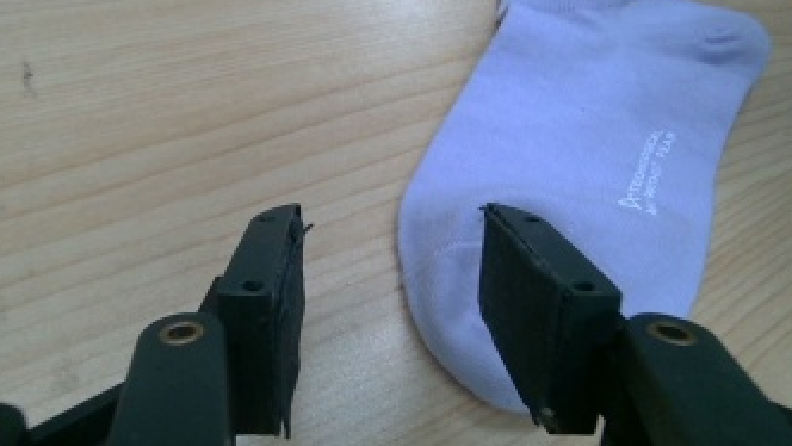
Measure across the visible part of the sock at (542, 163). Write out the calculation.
Real size ≈ 8.0 cm
Opposite edges: (447, 117), (707, 242)
Size in the image = √((707 − 447)² + (242 − 117)²) = 288 px
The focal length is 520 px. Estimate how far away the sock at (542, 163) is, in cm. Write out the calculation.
Depth = focal length × real size ÷ size in the image = 520 × 8.0 ÷ 288 = 14.4 cm
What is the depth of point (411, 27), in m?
0.18
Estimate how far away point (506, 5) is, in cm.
18.7
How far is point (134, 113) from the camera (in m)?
0.15
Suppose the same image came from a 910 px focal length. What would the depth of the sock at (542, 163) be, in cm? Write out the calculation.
Depth = focal length × real size ÷ size in the image = 910 × 8.0 ÷ 288 = 25.3 cm
